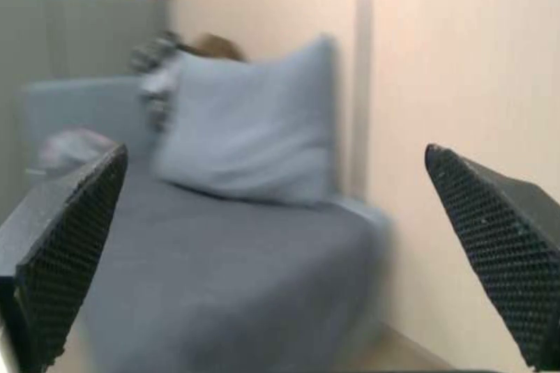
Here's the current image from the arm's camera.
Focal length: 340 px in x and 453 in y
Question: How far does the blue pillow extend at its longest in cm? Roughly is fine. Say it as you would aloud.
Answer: Fifty-eight centimetres.

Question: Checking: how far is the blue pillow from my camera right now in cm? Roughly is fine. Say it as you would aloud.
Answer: One hundred eight centimetres.

